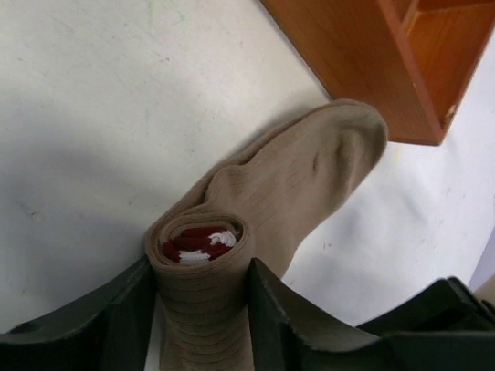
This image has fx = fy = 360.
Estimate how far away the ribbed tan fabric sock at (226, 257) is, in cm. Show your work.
Physical size: about 14.7 cm
Endpoints: (160, 369), (313, 110)
Size in pixels = sqrt((313 - 160)^2 + (369 - 110)^2) = 301 px
Distance = focal length * physical size / size in pixels = 360 * 14.7 / 301 = 17.6 cm
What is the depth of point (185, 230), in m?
0.144
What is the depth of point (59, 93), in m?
0.112
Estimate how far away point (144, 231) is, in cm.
14.7
